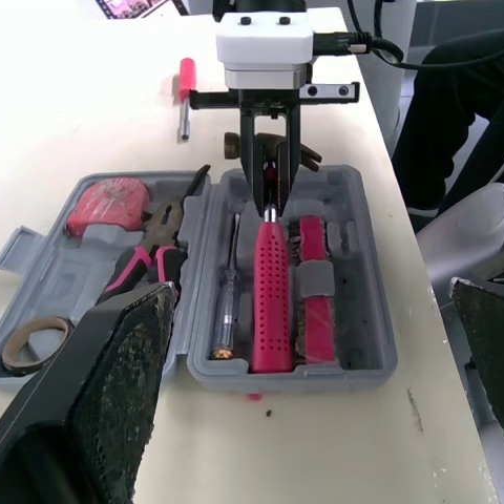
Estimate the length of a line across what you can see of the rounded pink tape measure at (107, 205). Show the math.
Physical size ≈ 6.3 cm
Opposite edges: (73, 209), (149, 201)
Apparent size = sqrt((149 - 73)^2 + (209 - 201)^2) = 76 px
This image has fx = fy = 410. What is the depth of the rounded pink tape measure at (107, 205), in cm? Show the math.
Distance from the camera = focal length * physical size / apparent size = 410 * 6.3 / 76 = 34.0 cm
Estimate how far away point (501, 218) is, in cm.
39.7
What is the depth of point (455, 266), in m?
0.453
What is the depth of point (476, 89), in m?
0.906
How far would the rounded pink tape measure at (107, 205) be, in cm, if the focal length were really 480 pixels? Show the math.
Distance from the camera = focal length * physical size / apparent size = 480 * 6.3 / 76 = 39.8 cm
